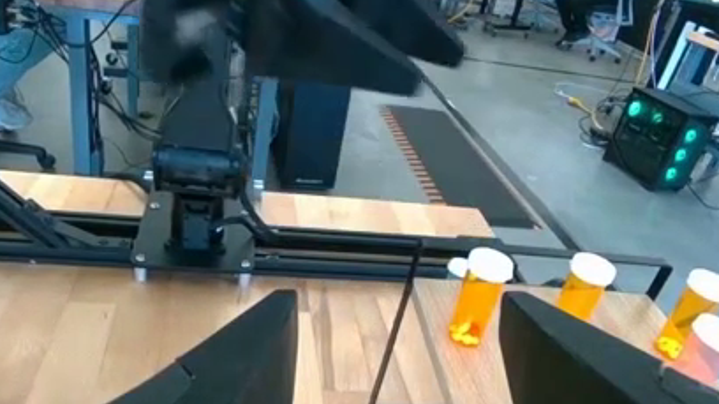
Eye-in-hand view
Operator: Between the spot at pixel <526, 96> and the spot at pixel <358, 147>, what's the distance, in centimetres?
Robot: About 214.6 centimetres, straight-line.
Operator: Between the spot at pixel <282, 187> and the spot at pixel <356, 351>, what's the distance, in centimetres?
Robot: About 217.6 centimetres, straight-line.
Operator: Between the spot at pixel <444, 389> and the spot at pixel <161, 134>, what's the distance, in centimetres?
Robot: About 37.6 centimetres, straight-line.
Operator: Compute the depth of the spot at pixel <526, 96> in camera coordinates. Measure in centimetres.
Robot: I'd estimate 480.4 centimetres.
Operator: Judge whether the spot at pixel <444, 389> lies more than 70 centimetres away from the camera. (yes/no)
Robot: No.
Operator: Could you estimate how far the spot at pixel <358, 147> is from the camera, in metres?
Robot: Close to 3.274 metres.
